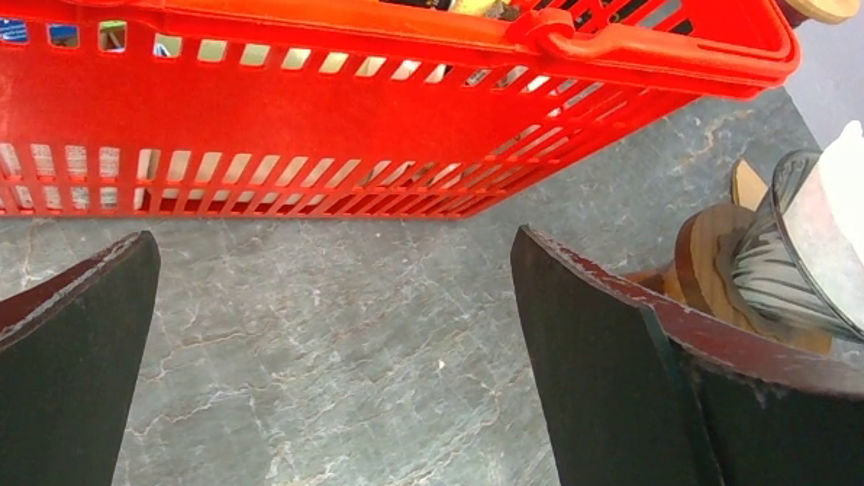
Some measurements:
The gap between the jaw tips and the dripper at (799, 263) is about 25 cm.
